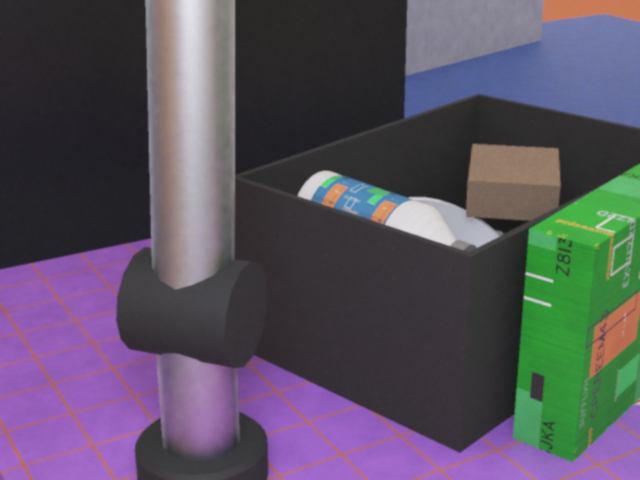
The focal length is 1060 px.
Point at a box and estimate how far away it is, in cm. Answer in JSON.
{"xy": [512, 182], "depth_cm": 99.8}
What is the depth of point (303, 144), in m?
1.610
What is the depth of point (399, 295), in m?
0.837
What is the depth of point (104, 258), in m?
1.198
